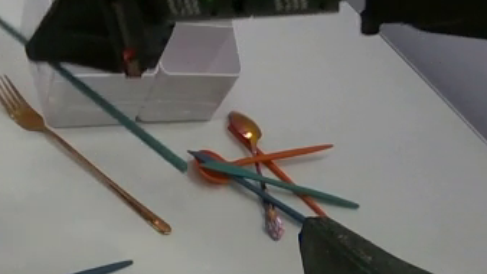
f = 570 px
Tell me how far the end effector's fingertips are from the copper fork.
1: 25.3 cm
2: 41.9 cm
2: 41.9 cm
